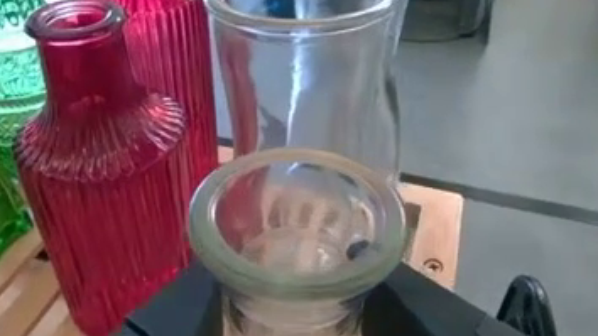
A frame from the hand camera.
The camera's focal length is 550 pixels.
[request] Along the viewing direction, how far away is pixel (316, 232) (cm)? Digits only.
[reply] 10.0
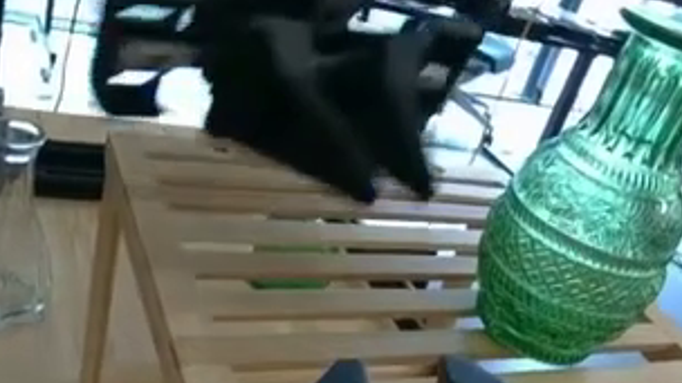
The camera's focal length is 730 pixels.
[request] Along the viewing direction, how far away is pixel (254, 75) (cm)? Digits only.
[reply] 28.2
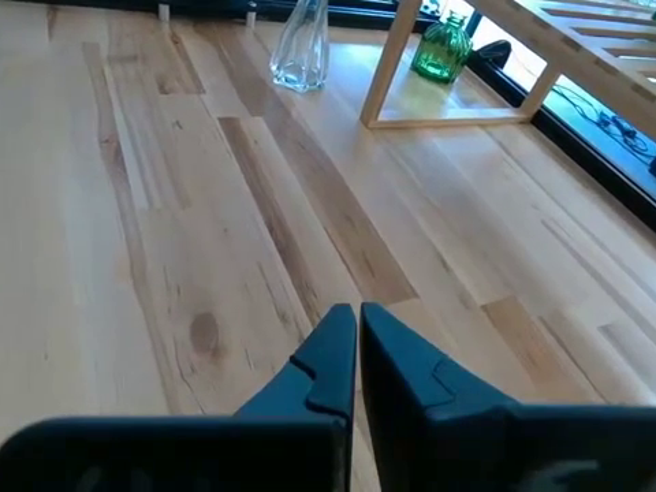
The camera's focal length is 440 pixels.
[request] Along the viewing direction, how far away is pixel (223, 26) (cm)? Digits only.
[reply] 54.4
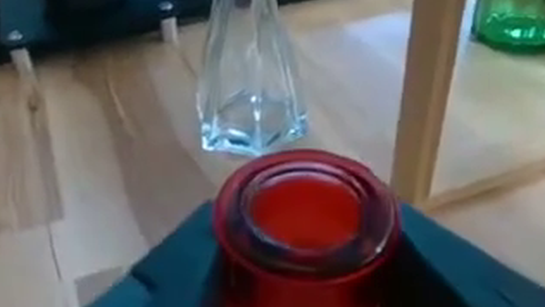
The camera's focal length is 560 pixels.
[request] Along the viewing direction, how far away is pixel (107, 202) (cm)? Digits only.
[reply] 27.7
